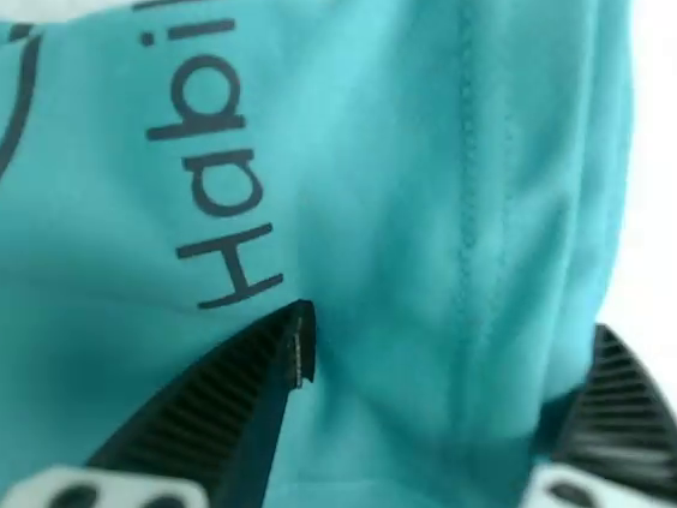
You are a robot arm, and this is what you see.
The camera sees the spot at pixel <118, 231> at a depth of 11.7 centimetres.
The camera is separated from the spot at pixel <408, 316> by 12.0 centimetres.
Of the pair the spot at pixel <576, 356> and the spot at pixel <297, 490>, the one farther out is the spot at pixel <297, 490>.
